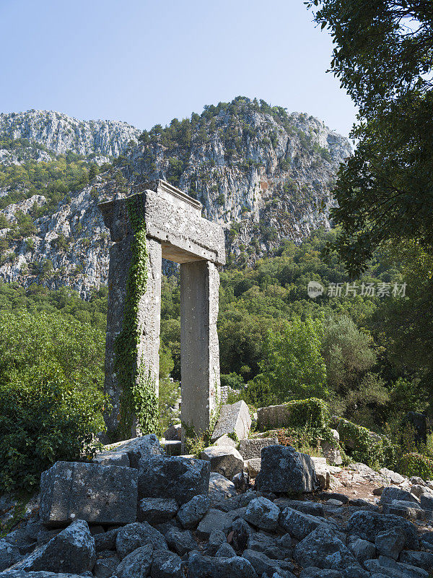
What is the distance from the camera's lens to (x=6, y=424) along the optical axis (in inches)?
215

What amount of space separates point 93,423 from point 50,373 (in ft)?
4.95

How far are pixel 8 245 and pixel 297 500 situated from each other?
7396 cm

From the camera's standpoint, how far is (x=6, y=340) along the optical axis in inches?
444

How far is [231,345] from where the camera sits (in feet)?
117

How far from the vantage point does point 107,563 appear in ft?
11.2

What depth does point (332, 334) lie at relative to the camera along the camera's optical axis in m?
24.2

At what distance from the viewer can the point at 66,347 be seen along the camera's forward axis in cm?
1355

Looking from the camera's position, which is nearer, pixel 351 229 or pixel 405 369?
pixel 351 229

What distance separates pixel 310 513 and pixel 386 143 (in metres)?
5.60

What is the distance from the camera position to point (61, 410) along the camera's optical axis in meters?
5.71

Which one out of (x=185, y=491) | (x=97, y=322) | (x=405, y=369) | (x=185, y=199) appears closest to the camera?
(x=185, y=491)

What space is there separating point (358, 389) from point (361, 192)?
18.0 metres

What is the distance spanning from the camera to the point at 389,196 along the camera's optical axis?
5.70m

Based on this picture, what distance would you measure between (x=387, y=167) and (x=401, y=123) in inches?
29.4

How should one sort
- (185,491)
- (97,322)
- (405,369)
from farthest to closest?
(97,322)
(405,369)
(185,491)

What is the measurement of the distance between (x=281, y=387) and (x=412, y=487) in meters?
12.0

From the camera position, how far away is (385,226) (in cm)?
537

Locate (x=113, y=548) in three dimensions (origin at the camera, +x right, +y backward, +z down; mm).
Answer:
(-946, -3719, 2380)

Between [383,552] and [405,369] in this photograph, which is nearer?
[383,552]

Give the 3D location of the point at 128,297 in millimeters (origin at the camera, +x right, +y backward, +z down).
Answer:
(-1835, -8391, 172)

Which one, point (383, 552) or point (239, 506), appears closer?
point (383, 552)

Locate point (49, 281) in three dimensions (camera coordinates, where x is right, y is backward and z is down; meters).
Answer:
(-26.26, -63.53, -1.19)
